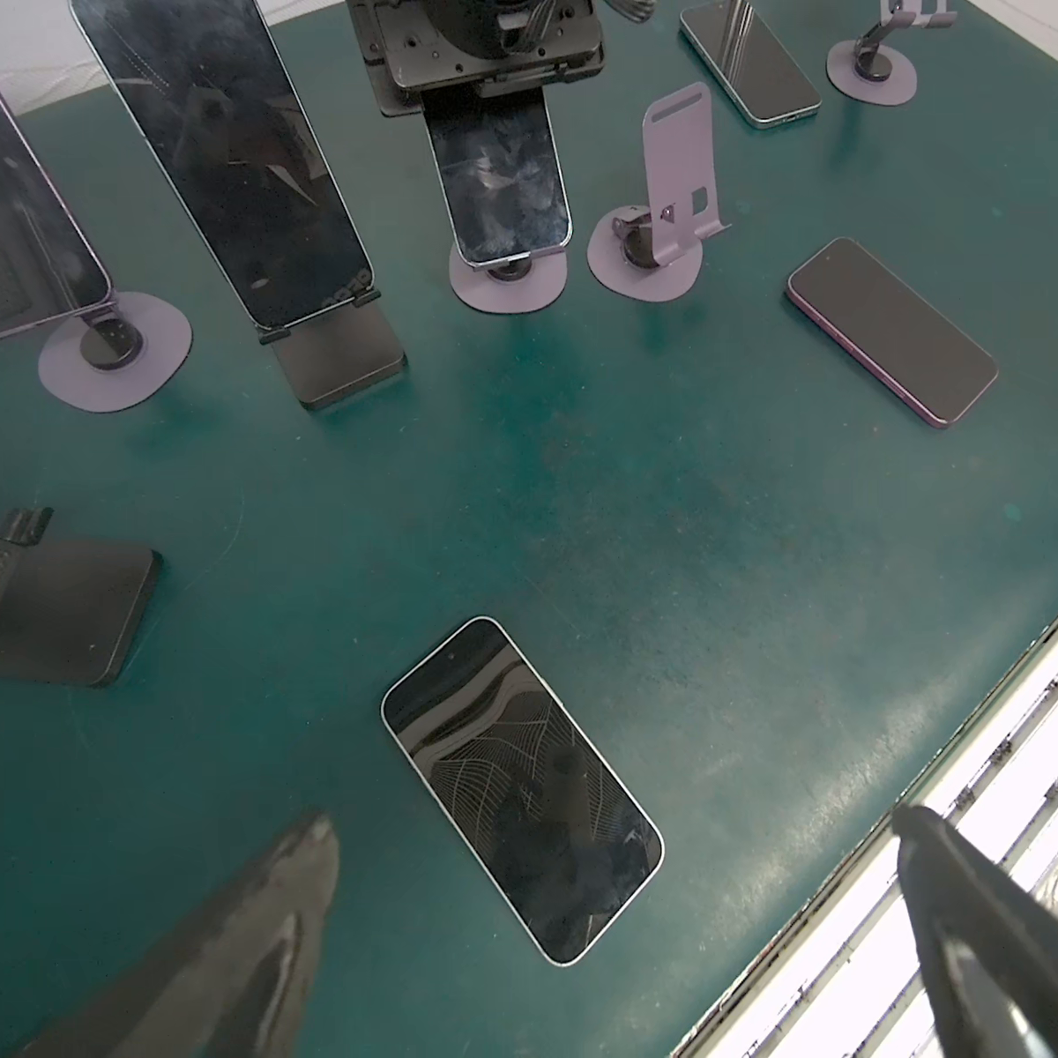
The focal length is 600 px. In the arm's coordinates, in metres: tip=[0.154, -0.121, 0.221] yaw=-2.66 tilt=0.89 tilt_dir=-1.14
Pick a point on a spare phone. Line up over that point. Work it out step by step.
Spare phone: at (521, 786)
Where the gripper would land: (578, 814)
Offset right in the picture ~ -0.029 m
Offset up in the picture ~ 0.012 m
Picture right, in the arm's axes = (cos(yaw), sin(yaw)) = (cos(-2.66), sin(-2.66)) = (-0.886, -0.463)
Picture up, in the arm's axes = (-sin(yaw), cos(yaw)) = (0.463, -0.886)
Move = offset right * picture right + offset up * picture up = -0.029 * (-0.886, -0.463) + 0.012 * (0.463, -0.886) = (0.031, 0.003) m
New position = tip + move = (0.154, -0.121) + (0.031, 0.003) = (0.185, -0.118) m
Distance to move = sqrt(0.031**2 + 0.003**2) = 0.031 m
Lined up already (within 0.02 m)? 0.031 >= 0.02, so no
